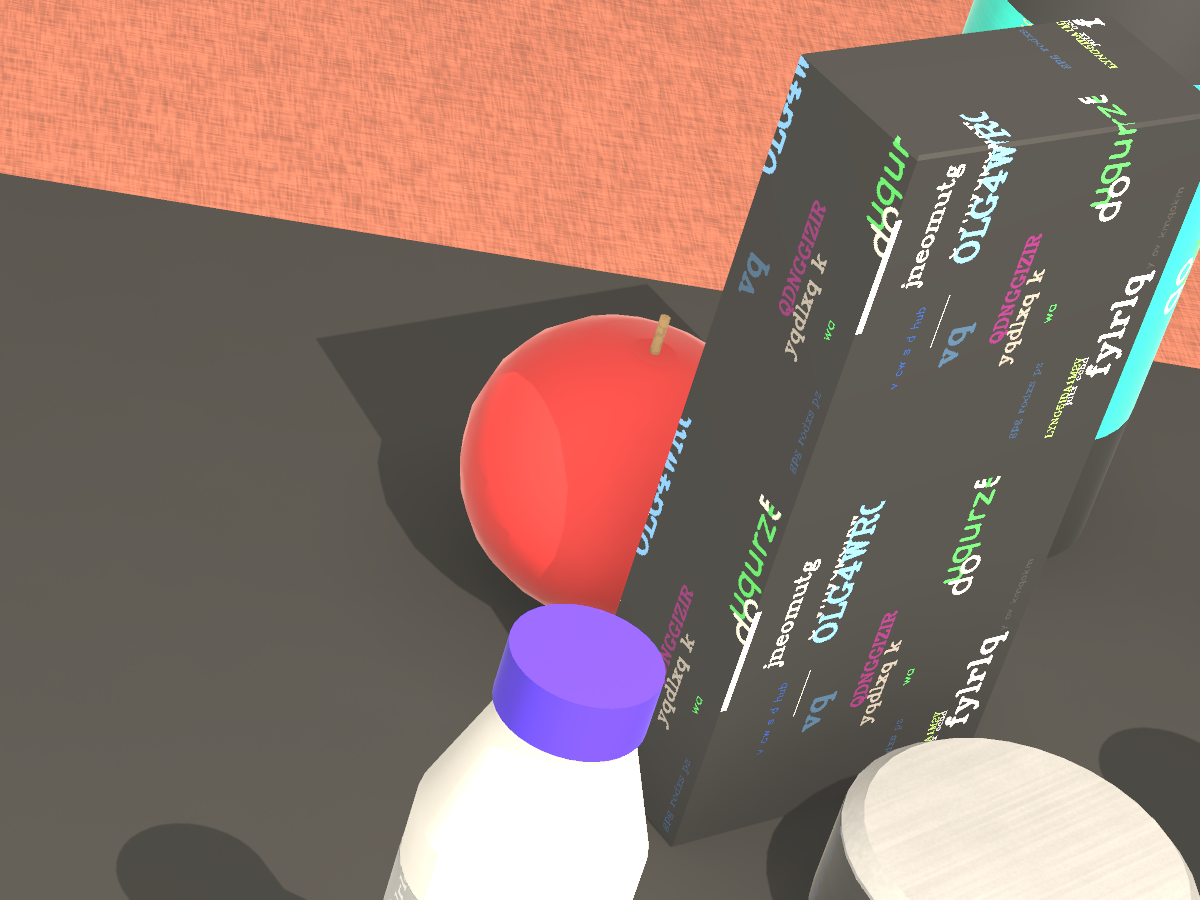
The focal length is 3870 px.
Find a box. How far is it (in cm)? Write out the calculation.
Position in the image: (898, 402)
Edges: (768, 819), (1031, 25)
Span in pixels = sqrt((1031 - 768)^2 + (819 - 25)^2) = 836 px
True span: about 19.8 cm
Distance from the camera = focal length * true span / span in pixels = 3870 * 19.8 / 836 = 91.7 cm
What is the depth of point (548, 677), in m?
0.709
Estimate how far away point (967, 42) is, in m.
0.835
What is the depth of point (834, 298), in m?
0.817
